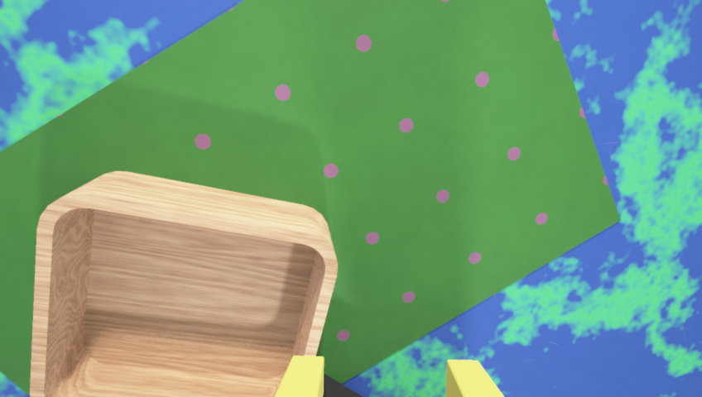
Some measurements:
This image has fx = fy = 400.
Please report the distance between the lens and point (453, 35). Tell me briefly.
Estimated at 9.1 inches.
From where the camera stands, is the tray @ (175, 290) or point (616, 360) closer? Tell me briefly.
That's the tray @ (175, 290).
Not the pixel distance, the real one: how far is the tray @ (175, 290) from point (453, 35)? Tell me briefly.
approx 9.0 inches
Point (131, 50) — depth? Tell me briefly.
Its depth is about 8.3 inches.
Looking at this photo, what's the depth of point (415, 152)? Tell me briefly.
Estimated at 9.8 inches.
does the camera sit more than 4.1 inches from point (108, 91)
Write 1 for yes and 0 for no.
1
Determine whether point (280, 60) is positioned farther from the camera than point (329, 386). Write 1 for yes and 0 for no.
0
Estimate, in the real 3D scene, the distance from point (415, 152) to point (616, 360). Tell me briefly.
10.1 inches or so.
